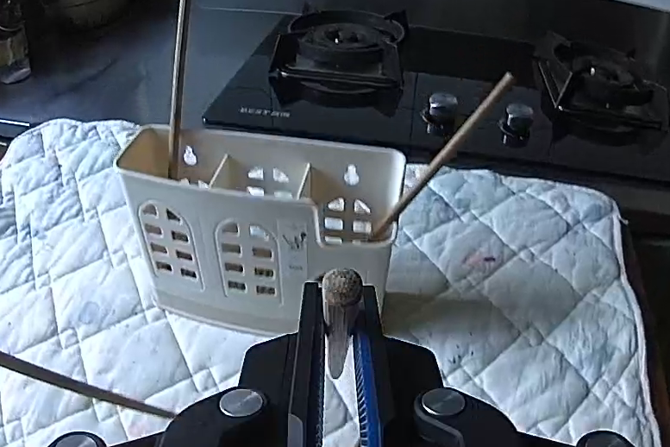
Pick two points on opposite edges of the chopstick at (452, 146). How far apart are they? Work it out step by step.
Real span ≈ 14.7 cm
Opposite edges: (371, 241), (513, 76)
Apparent span = √((513 - 371)² + (241 - 76)²) = 218 px
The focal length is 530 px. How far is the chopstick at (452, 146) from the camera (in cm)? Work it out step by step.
Depth = focal length × real span / apparent span = 530 × 14.7 / 218 = 35.7 cm
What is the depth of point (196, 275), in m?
0.395
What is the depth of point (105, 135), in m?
0.646
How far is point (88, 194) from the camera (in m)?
0.552
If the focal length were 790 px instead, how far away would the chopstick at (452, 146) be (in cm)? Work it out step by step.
Depth = focal length × real span / apparent span = 790 × 14.7 / 218 = 53.3 cm
